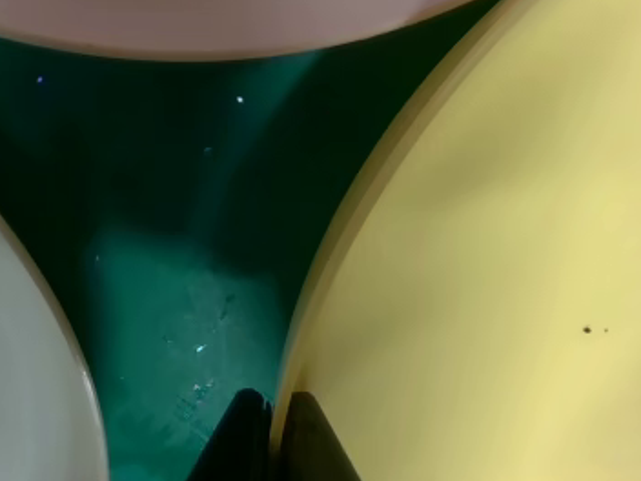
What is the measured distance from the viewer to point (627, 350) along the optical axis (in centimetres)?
12.7

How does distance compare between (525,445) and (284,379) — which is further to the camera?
(525,445)

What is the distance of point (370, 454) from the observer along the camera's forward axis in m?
0.12

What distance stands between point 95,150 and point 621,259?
0.329 ft

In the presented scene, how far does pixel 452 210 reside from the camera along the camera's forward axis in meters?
0.10

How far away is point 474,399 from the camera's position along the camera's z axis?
119 mm

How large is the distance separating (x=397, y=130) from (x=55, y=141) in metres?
0.06

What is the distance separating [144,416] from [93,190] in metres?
0.05

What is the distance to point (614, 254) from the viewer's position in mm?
116

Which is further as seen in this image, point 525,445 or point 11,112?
point 525,445

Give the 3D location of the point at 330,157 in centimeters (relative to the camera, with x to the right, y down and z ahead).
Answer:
(0.2, -1.5, 10.9)

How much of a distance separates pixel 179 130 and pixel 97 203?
0.02 meters

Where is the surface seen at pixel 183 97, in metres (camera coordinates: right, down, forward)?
(-0.024, -0.025, 0.101)

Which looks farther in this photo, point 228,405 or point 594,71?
point 228,405

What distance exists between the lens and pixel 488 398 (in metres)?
0.12

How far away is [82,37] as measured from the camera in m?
0.09

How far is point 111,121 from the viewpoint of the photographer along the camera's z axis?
0.329ft

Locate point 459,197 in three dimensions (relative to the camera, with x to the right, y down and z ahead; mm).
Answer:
(23, -7, 101)

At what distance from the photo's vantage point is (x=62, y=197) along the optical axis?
10.4cm

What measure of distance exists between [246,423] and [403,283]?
0.123 feet

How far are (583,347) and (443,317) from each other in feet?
0.11
